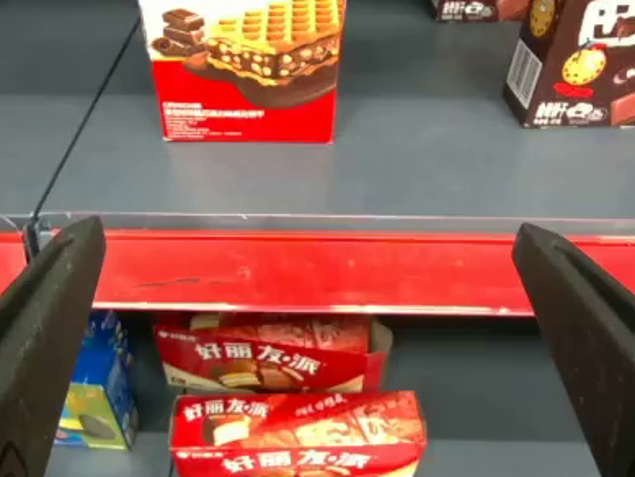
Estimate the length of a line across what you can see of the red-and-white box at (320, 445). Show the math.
Real size ≈ 23.6 cm
Opposite edges: (172, 448), (425, 443)
Size in the image = √((425 − 172)² + (448 − 443)²) = 253 px
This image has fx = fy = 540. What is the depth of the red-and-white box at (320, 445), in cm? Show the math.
Depth = focal length × real size / size in the image = 540 × 23.6 / 253 = 50.4 cm
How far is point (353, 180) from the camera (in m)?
0.276
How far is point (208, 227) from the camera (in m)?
0.259
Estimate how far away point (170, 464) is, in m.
0.597
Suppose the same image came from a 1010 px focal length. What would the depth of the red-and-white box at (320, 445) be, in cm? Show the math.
Depth = focal length × real size / size in the image = 1010 × 23.6 / 253 = 94.2 cm
